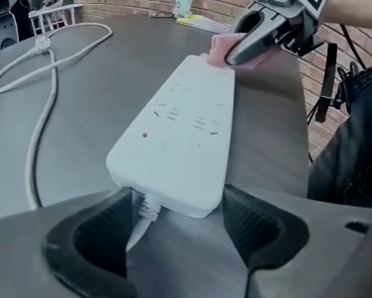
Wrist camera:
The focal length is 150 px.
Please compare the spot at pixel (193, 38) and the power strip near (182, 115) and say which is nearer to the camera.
It looks like the power strip near (182, 115) is nearer.

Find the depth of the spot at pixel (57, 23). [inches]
The depth is 35.7 inches.

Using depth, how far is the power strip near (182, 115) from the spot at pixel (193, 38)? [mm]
They're about 387 millimetres apart.

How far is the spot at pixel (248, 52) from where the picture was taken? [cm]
About 17.4 centimetres.

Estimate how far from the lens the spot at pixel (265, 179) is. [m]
Roughly 0.144 metres from the viewpoint.

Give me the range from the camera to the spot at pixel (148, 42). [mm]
I'd estimate 304 millimetres.

